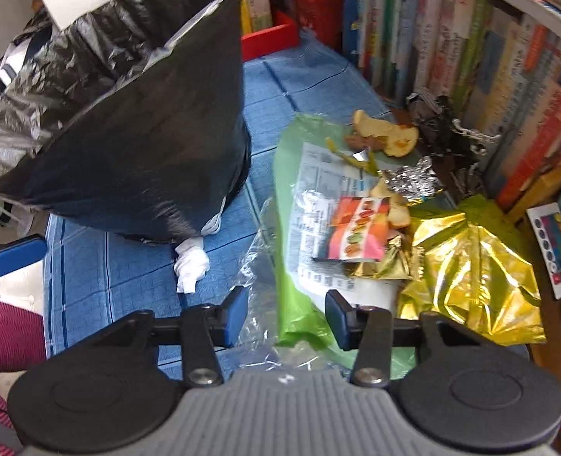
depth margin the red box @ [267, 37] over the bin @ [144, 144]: 305 millimetres.
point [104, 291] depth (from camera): 313 millimetres.
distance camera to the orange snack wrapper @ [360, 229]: 220 millimetres.
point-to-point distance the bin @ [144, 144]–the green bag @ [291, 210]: 133 millimetres.
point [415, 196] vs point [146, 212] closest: Point [146, 212].
